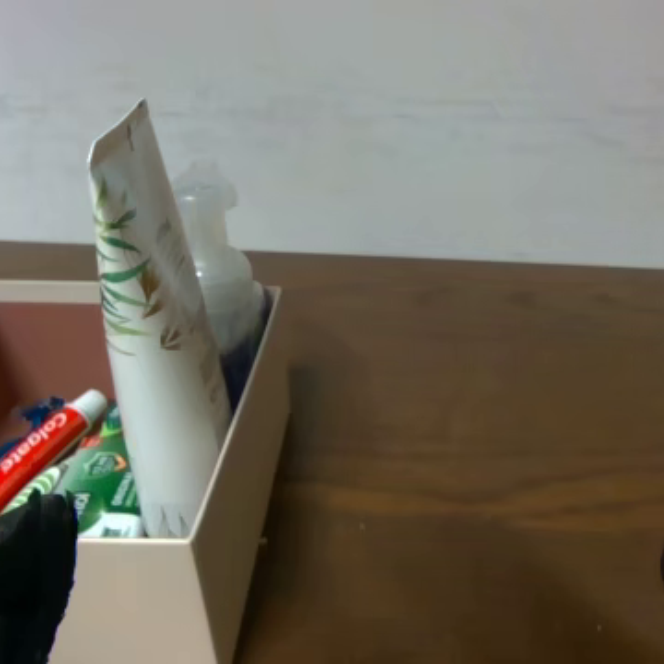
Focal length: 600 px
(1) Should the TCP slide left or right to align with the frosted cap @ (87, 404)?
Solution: left
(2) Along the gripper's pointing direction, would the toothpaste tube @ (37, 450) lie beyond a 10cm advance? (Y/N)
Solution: Y
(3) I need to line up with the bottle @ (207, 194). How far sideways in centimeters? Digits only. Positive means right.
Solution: -7.4
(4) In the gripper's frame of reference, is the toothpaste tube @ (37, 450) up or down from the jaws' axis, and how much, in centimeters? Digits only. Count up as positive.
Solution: -13.2
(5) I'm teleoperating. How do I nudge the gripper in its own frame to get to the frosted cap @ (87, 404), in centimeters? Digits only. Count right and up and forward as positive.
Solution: -17.6, -12.7, 24.6
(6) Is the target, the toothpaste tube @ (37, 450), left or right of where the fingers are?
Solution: left
